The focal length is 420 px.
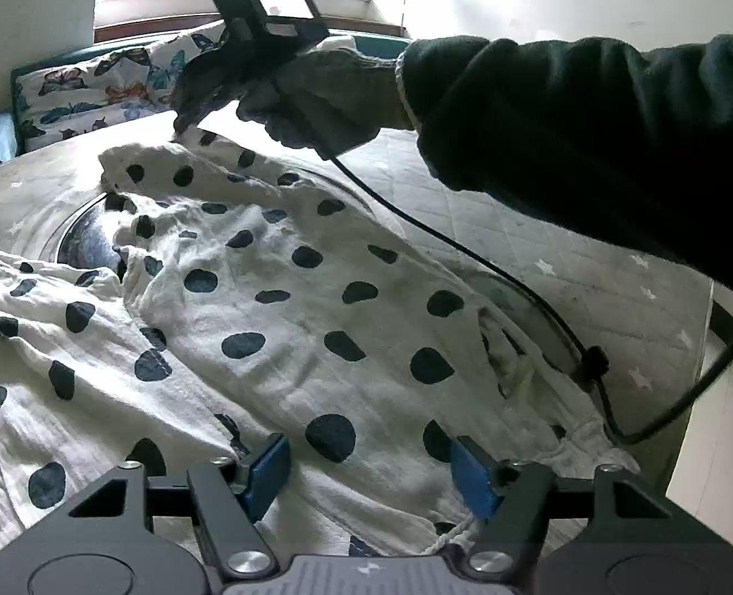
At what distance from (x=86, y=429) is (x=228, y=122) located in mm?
458

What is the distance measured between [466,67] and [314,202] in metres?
0.145

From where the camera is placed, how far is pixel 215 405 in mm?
165

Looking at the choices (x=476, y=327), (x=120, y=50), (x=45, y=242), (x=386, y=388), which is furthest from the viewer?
(x=120, y=50)

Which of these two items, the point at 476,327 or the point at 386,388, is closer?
the point at 386,388

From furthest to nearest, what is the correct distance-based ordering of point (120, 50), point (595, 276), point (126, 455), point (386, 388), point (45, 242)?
1. point (120, 50)
2. point (595, 276)
3. point (45, 242)
4. point (386, 388)
5. point (126, 455)

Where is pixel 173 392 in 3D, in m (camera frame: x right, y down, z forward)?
(-0.087, 0.041, 0.167)

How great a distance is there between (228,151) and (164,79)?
1567 millimetres

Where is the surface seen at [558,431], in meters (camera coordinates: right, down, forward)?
(0.092, 0.062, 0.175)

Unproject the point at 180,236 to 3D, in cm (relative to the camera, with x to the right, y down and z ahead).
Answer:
(-12.6, -4.4, 26.0)

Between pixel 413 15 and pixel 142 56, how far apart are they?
6.237ft

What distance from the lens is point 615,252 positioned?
1.283 ft

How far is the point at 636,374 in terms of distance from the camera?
243mm

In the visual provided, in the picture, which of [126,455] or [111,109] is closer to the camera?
[126,455]

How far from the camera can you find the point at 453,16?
2.203m

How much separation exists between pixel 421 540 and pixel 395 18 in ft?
10.605

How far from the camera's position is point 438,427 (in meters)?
0.171

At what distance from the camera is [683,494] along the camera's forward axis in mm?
979

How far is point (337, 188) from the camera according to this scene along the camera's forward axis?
1.212 feet

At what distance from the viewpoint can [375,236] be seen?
10.91 inches

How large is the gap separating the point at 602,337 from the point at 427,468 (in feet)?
0.629

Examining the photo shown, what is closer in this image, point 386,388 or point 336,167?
point 386,388

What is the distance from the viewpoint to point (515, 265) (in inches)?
12.51
